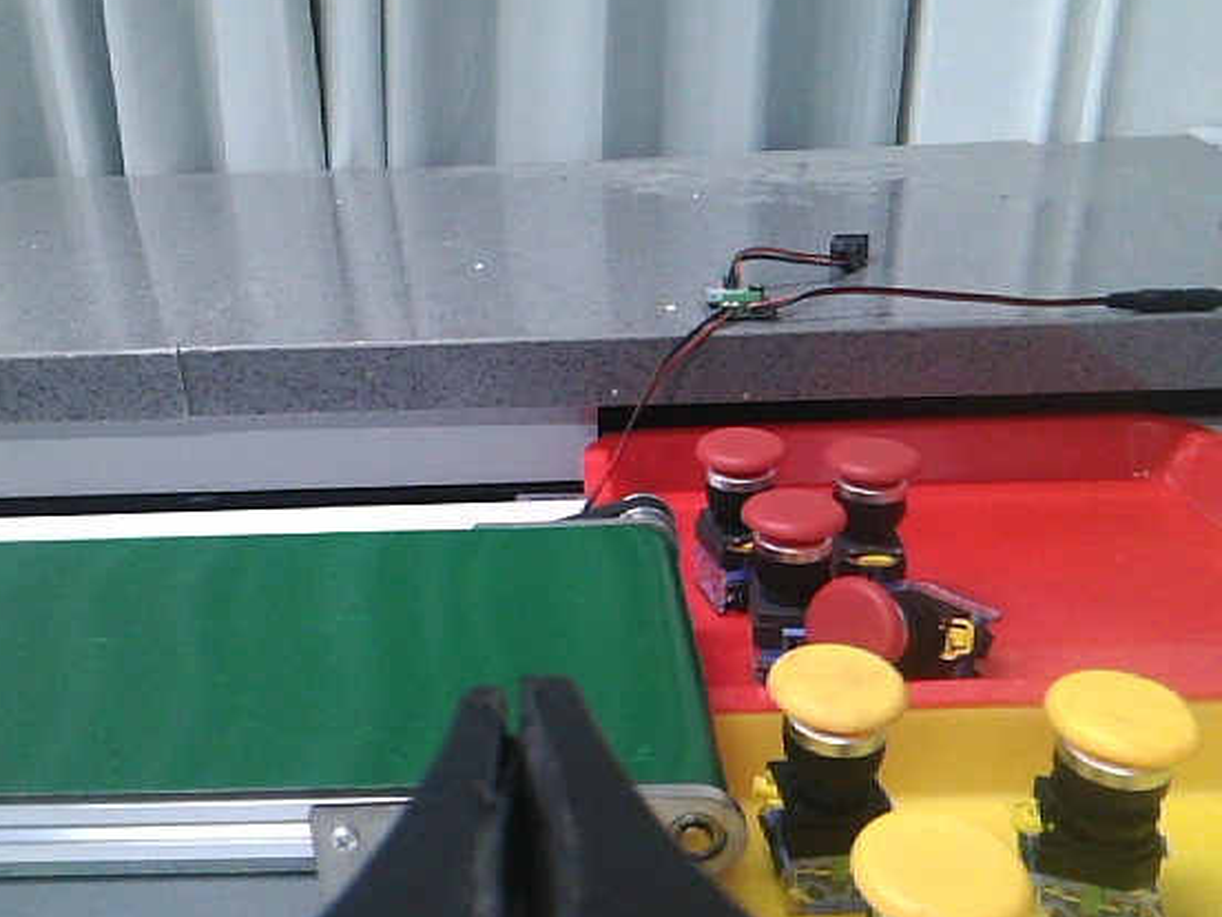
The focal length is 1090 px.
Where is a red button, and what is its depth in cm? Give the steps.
Pixel: (855, 612)
Edges: (811, 603), (907, 627)
Size in pixels = sqrt((907 - 811)^2 + (627 - 603)^2) = 99 px
Physical size: about 3.4 cm
Depth = focal length * physical size / size in pixels = 1090 * 3.4 / 99 = 37.4 cm
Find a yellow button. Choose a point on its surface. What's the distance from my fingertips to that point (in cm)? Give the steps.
Where the fingertips would meet: pixel (534, 770), depth: about 11.7 cm
Yellow button: pixel (840, 689), depth: about 30.8 cm
Forward = object depth - fingertip depth = 30.8 - 11.7 = 19.1 cm
Right of the fingertips: about 9.1 cm
Down from the fingertips: about 3.0 cm
Total distance = sqrt(forward^2 + right^2 + down^2) = sqrt(19.1^2 + 9.1^2 + 3.0^2) = 21.4 cm
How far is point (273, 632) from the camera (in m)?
0.37
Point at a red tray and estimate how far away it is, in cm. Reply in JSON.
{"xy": [1076, 523], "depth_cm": 55.4}
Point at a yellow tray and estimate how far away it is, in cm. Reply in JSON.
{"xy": [968, 763], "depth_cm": 37.6}
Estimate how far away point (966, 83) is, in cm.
112.2
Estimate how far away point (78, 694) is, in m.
0.34
